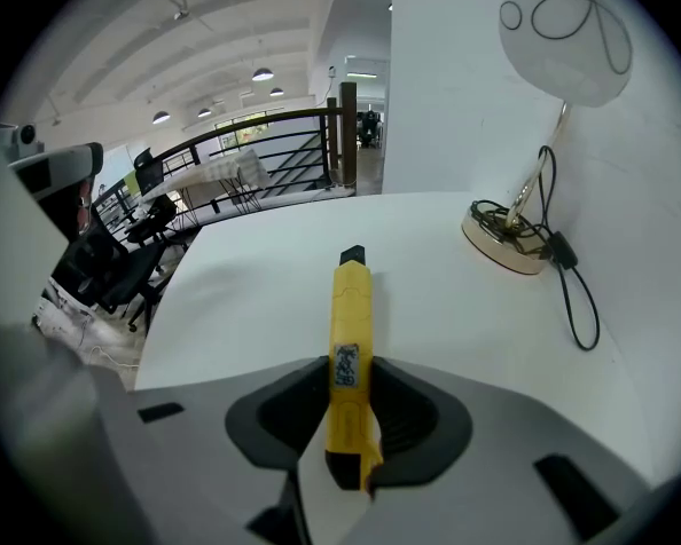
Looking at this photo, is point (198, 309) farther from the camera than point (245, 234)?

No

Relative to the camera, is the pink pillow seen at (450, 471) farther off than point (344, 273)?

No pink pillow in view, so I can't say.

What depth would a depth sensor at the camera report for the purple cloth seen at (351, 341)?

There isn't a purple cloth in this view.

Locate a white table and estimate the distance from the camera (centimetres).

(440, 313), 15.3 cm

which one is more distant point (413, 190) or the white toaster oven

I can't spot any white toaster oven.

